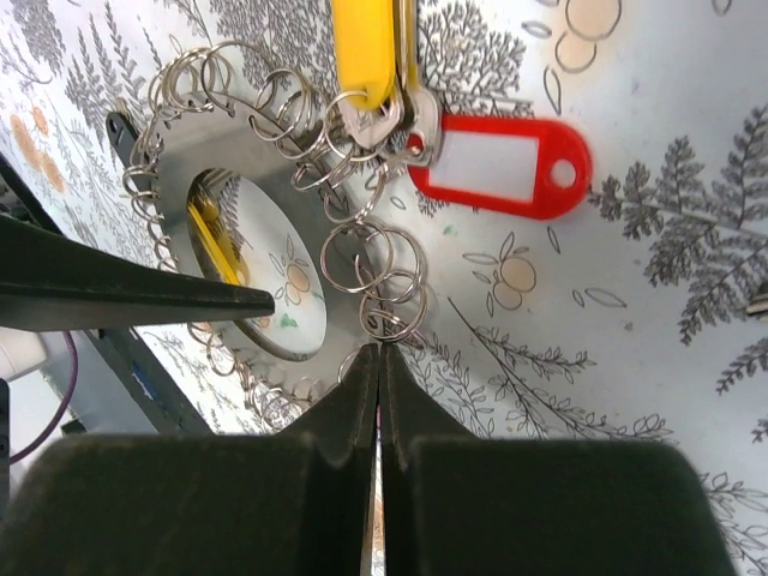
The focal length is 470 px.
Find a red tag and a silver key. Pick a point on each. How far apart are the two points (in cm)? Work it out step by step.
Red tag: at (547, 143), depth ≈ 10.3 cm
Silver key: at (369, 126), depth ≈ 12.8 cm
Gap across the image ≈ 4.2 cm
Depth gap = 12.8 - 10.3 = 2.5 cm
Total distance = √(gap across the image² + depth gap²) = √(4.2² + 2.5²) = 4.9 cm
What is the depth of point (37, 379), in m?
0.862
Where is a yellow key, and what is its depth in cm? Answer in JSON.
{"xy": [364, 23], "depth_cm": 11.4}
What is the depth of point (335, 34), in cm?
12.1
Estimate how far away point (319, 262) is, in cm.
16.5
